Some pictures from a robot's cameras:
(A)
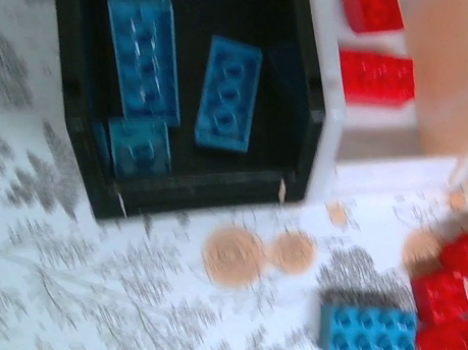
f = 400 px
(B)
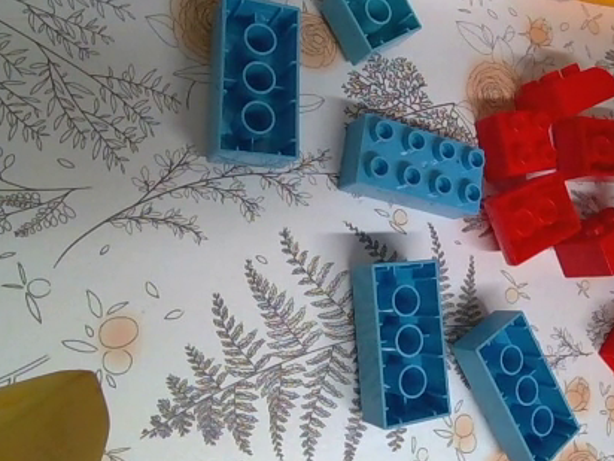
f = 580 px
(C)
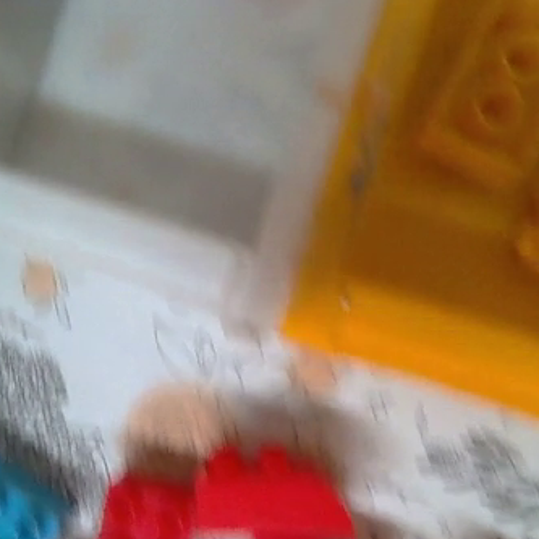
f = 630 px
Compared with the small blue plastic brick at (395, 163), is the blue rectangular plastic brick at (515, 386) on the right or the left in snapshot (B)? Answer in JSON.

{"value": "right"}

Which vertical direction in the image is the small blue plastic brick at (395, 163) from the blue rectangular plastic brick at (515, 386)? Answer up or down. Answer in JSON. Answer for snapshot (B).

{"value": "up"}

